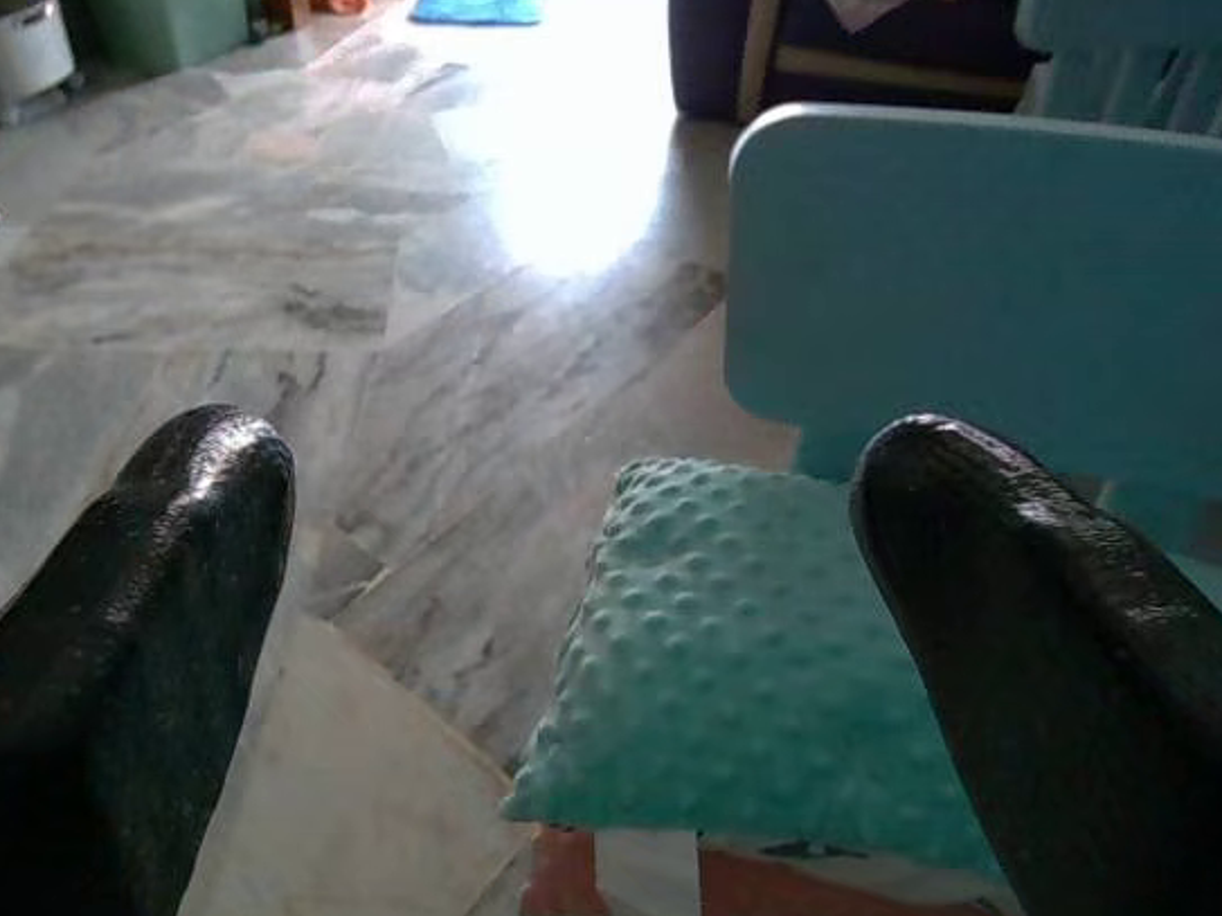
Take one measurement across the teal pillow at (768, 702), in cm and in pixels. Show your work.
True span ≈ 20.3 cm
Edge pixels: (753, 834), (796, 477)
Span in pixels = √((796 - 753)² + (834 - 477)²) = 360 px
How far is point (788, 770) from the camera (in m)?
0.434
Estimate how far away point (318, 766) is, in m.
0.920
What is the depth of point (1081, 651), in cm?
6.8
